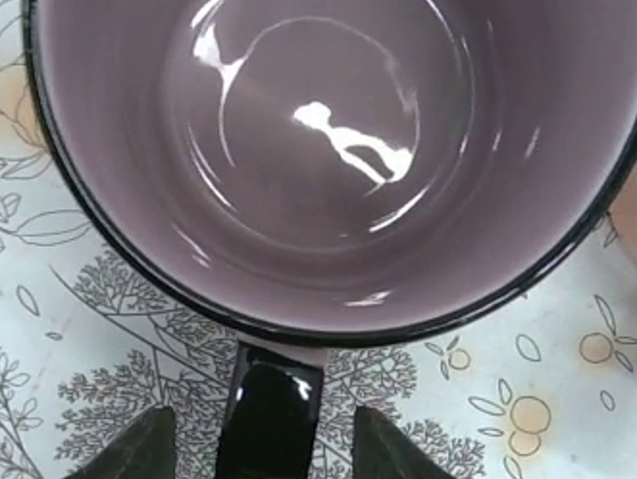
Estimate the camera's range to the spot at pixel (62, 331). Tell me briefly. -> Looks like 7.6 inches.
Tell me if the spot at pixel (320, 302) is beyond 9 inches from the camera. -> No.
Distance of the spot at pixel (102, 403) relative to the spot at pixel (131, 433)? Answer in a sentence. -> I'd say 3.0 inches.
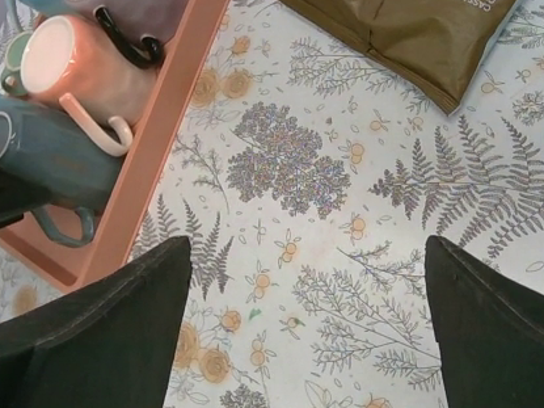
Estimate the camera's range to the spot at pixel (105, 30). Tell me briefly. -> Looks like 17.9 inches.
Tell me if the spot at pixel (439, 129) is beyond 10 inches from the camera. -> Yes.
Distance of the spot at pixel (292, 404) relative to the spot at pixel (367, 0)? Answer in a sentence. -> I'd say 12.4 inches.
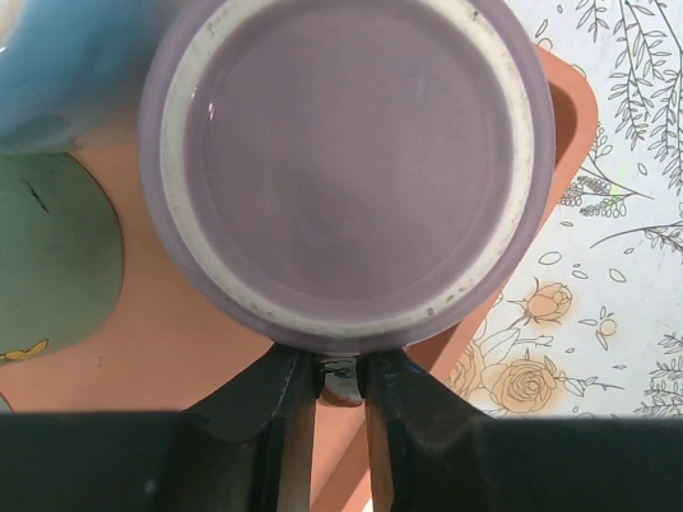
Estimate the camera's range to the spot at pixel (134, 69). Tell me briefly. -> Looks like 4.6 inches.
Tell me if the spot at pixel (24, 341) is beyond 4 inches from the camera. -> Yes.
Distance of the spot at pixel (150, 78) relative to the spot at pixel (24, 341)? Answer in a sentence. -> I'd say 4.1 inches.
